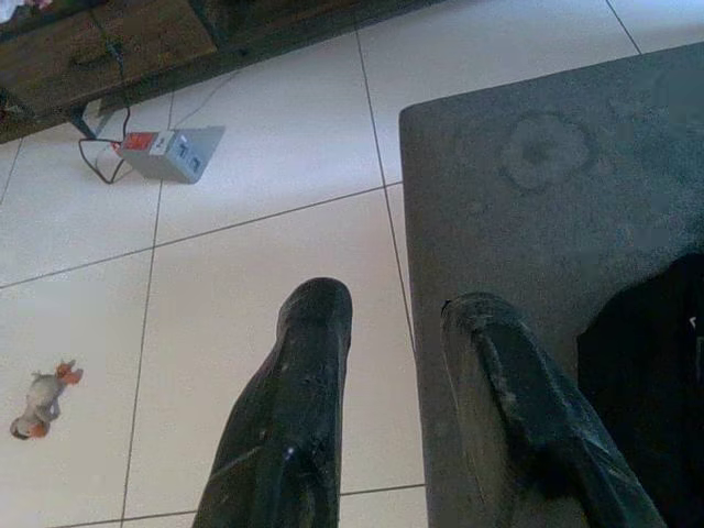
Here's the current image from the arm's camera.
### is pixel (91, 360) further away than 0.7 m from cam
Answer yes or no.
yes

### Pixel (222, 231) or pixel (604, 110), farther from camera?
pixel (222, 231)

### So how much further back is pixel (481, 285) than pixel (481, 322), then?
0.323 m

### How much distance separates the camera from pixel (361, 68)?
1.089 m

### Pixel (481, 322) from pixel (361, 68), distance?
1.126 m

